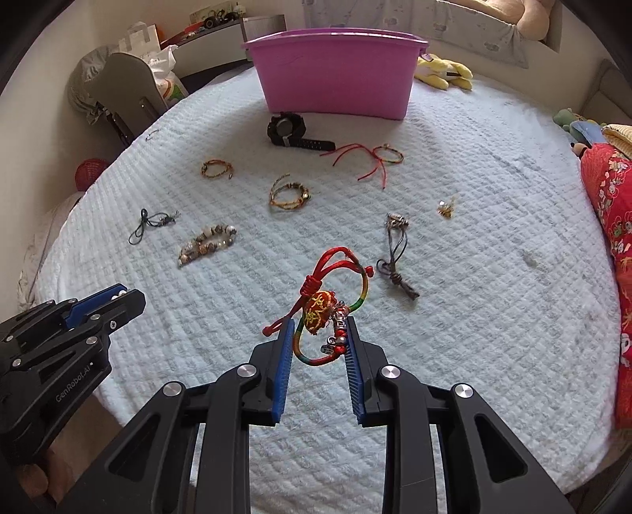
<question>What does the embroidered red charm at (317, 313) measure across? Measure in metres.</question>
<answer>0.013 m</answer>
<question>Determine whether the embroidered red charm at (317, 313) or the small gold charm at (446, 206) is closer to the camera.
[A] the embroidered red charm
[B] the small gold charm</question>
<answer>[A]</answer>
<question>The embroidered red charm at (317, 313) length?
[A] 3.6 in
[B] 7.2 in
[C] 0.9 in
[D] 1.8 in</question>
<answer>[C]</answer>
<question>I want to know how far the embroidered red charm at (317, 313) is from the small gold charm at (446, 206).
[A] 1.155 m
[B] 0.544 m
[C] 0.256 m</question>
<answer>[C]</answer>
